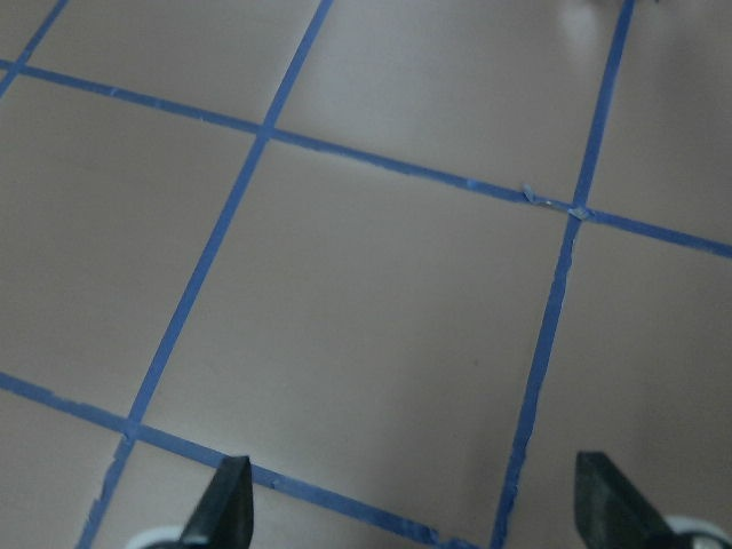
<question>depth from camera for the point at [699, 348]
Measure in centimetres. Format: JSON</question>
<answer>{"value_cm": 34.4}</answer>
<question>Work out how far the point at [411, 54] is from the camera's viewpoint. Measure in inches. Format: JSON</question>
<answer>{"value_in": 17.3}</answer>
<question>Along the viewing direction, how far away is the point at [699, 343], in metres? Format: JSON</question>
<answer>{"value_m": 0.345}</answer>
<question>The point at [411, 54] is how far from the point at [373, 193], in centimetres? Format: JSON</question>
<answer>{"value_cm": 13.2}</answer>
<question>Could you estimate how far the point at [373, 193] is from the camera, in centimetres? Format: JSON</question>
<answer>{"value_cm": 39.7}</answer>
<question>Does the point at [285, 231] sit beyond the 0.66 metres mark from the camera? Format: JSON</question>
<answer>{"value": false}</answer>
